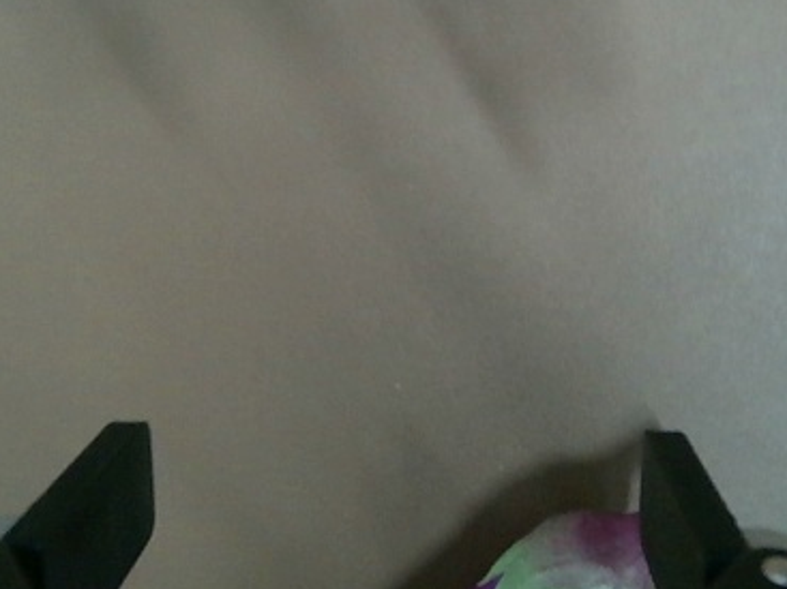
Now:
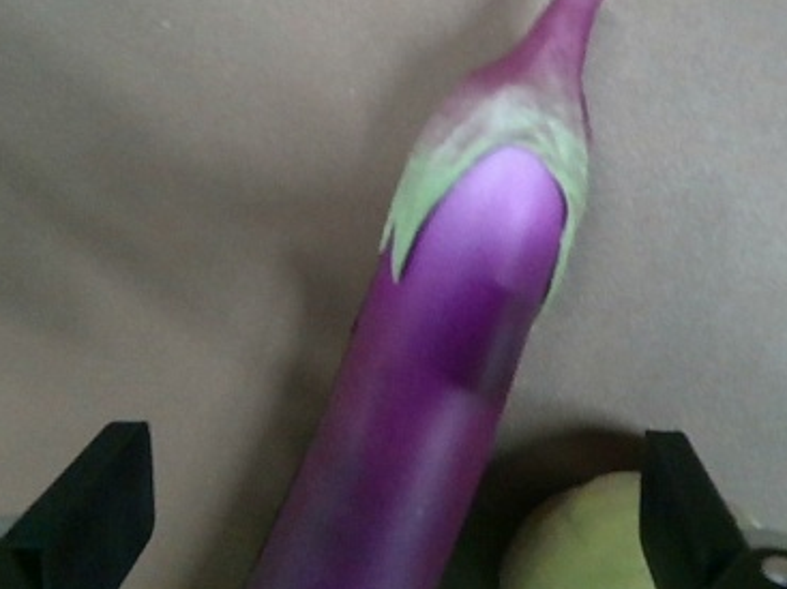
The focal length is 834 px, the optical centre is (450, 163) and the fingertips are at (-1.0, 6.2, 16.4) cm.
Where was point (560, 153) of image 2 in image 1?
out of view
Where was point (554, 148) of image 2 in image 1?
out of view
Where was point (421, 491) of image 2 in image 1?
out of view
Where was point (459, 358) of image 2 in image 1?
out of view
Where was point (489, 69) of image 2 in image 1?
[592, 535]
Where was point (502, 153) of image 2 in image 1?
out of view
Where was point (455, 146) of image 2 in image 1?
[550, 580]
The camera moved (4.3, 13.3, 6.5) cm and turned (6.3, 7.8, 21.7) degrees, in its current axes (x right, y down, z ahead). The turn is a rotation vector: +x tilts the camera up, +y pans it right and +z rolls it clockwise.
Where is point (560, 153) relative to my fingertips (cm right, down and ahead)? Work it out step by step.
In image 1: out of view, so can't triangulate
Depth by eye ≈ 16.0 cm
Right of the camera = (x − centre x) × depth ÷ focal length = (560 − 450) × 16.0 ÷ 834 = 2.1 cm
Down from the camera = (y − centre y) × depth ÷ focal length = (153 − 163) × 16.0 ÷ 834 = -0.2 cm
Offset = (right, down, depth) − fingertips = (2.1, -0.2, 16.0) − (-1.0, 6.2, 16.4) = (3.1, -6.4, -0.4) cm
If I closed now, would that point be between the fingertips? no
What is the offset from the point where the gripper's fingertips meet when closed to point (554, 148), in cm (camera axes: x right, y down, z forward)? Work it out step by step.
In image 1: out of view, so can't triangulate
Depth by eye ≈ 15.9 cm
Right of the camera = (x − centre x) × depth ÷ focal length = (554 − 450) × 15.9 ÷ 834 = 2.0 cm
Down from the camera = (y − centre y) × depth ÷ focal length = (148 − 163) × 15.9 ÷ 834 = -0.3 cm
Offset = (right, down, depth) − fingertips = (2.0, -0.3, 15.9) − (-1.0, 6.2, 16.4) = (3.0, -6.5, -0.5) cm
If I closed now, would that point be between the fingertips? no
